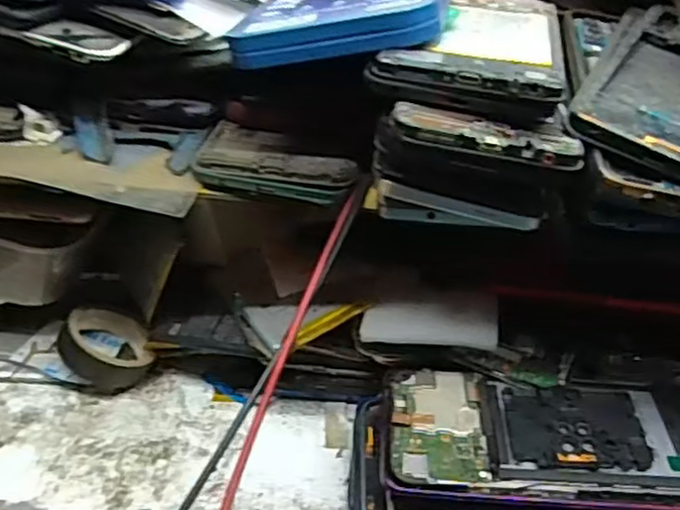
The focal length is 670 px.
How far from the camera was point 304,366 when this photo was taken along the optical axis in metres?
0.390

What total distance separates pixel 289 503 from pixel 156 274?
158 millimetres

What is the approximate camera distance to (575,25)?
341 millimetres

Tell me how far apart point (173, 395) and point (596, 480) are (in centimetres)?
23.8

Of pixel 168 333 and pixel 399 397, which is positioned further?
pixel 168 333

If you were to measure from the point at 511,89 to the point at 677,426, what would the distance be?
0.645 feet

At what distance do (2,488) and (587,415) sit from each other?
0.290 meters

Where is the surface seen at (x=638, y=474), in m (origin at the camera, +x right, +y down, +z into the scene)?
(0.137, 0.101, 0.294)

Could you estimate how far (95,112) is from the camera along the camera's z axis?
1.092 ft

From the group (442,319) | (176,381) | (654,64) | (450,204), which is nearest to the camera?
(450,204)

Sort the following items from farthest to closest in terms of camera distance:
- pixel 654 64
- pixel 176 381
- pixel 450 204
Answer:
pixel 176 381 → pixel 654 64 → pixel 450 204

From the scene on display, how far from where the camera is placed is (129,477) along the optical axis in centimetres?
35.2

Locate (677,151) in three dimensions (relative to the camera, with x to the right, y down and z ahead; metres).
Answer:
(0.127, -0.039, 0.242)

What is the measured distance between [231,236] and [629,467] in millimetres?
250

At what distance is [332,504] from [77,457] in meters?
0.135

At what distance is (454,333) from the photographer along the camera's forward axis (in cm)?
34.8

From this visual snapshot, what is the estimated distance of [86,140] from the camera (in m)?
0.326

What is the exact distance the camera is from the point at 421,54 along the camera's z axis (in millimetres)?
258

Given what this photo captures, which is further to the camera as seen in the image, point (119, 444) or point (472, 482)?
point (119, 444)

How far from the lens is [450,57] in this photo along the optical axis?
25.9 centimetres

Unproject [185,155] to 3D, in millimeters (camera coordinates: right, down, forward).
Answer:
(-71, -47, 323)

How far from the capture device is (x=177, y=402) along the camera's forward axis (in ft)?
1.292
